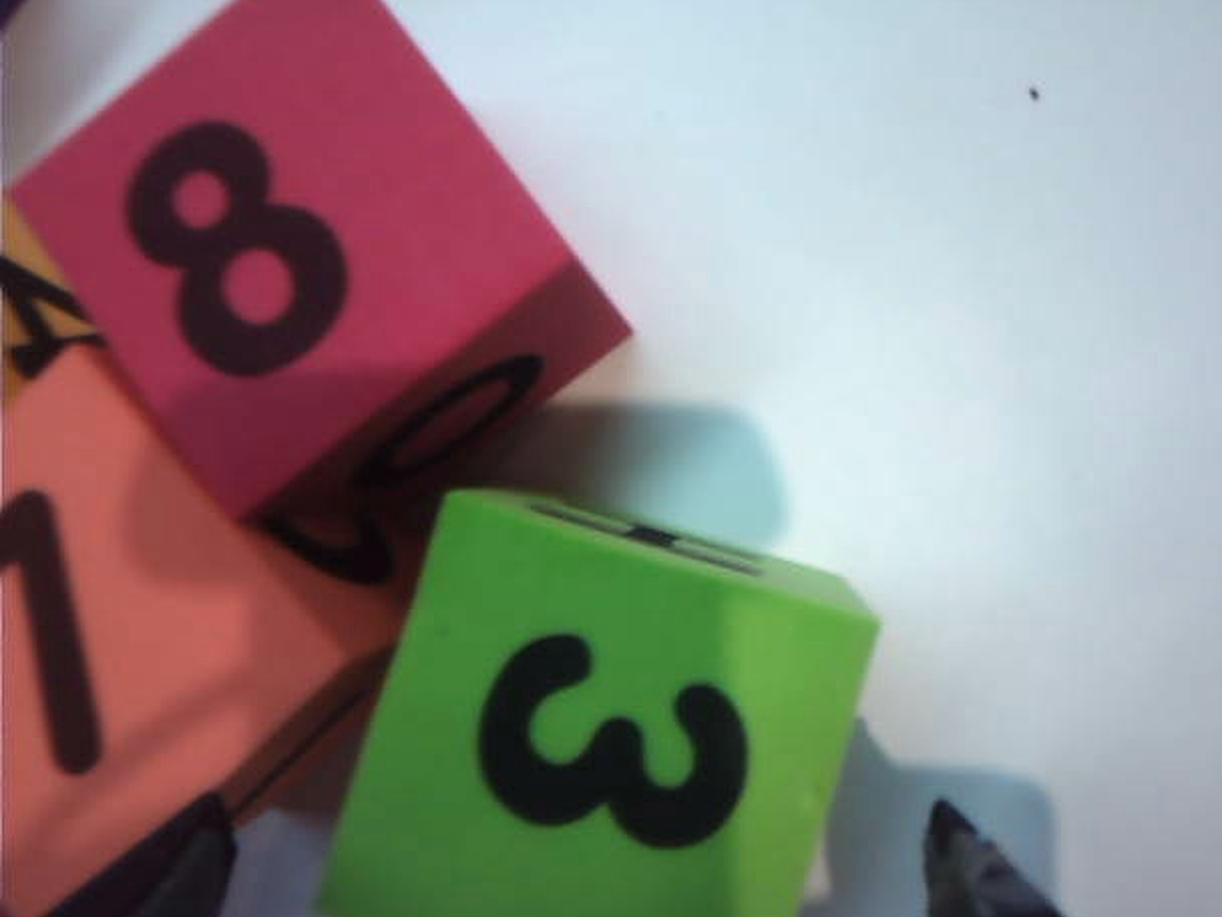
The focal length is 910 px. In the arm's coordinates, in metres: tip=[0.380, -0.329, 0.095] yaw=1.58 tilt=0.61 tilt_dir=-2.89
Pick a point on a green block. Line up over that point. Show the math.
Green block: pixel (609, 735)
Going straight down, the gripper lands at: (580, 821)
Offset right in the image ~ 0.003 m
Offset up in the image ~ 0.009 m
Image right, in the arm's axes = (cos(yaw), sin(yaw)) = (cos(1.58), sin(1.58)) = (-0.009, 1.000)
Image up, in the arm's axes = (-sin(yaw), cos(yaw)) = (-1.000, -0.009)
Move = offset right * image right + offset up * image up = 0.003 * (-0.009, 1.000) + 0.009 * (-1.000, -0.009) = (-0.009, 0.003) m
Goal = tip + move = (0.380, -0.329) + (-0.009, 0.003) = (0.371, -0.326) m
Distance to move = sqrt((-0.009)**2 + 0.003**2) = 0.009 m
Lined up to begin with (within 0.02 m)? 0.009 < 0.02, so yes
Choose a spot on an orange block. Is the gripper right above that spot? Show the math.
Orange block: pixel (181, 656)
Going straight down, the gripper lands at: (580, 821)
Offset right in the image ~ -0.046 m
Offset up in the image ~ 0.016 m
Image right, in the arm's axes = (cos(yaw), sin(yaw)) = (cos(1.58), sin(1.58)) = (-0.009, 1.000)
Image up, in the arm's axes = (-sin(yaw), cos(yaw)) = (-1.000, -0.009)
Move = offset right * image right + offset up * image up = -0.046 * (-0.009, 1.000) + 0.016 * (-1.000, -0.009) = (-0.016, -0.046) m
Goal = tip + move = (0.380, -0.329) + (-0.016, -0.046) = (0.364, -0.375) m
Distance to move = sqrt((-0.016)**2 + (-0.046)**2) = 0.049 m
Lined up (within 0.02 m)? 0.049 >= 0.02, so no
